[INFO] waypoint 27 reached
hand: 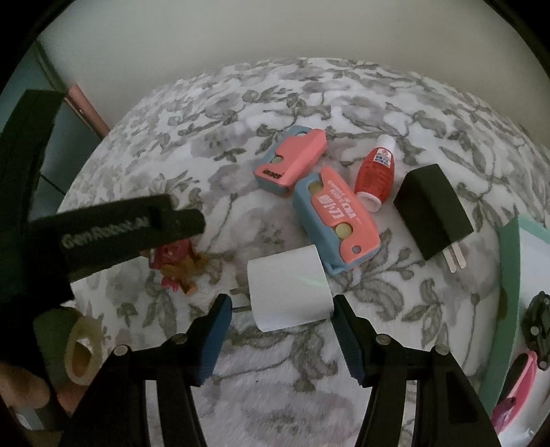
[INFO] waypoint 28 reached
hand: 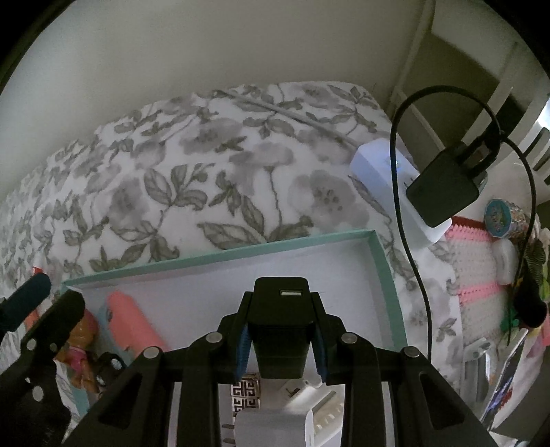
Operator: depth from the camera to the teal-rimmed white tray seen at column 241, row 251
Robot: Approximately 0.138 m.
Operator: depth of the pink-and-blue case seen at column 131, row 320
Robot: Around 0.125 m.
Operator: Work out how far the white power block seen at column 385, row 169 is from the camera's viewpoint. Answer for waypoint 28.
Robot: The camera is 0.168 m from the white power block seen at column 385, row 169.
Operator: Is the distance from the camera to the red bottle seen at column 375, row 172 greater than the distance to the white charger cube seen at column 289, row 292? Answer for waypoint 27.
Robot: Yep
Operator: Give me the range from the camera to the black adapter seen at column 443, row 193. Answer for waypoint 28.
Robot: About 0.117 m.
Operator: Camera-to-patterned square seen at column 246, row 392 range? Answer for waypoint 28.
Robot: The patterned square seen at column 246, row 392 sits about 0.113 m away.
